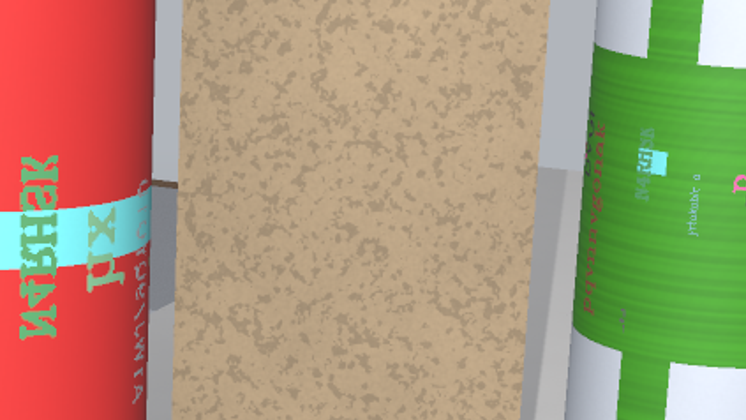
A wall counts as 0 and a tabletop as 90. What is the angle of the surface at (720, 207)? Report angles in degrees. Approximately 0 deg.
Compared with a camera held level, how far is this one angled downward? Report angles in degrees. Approximately 12 deg.
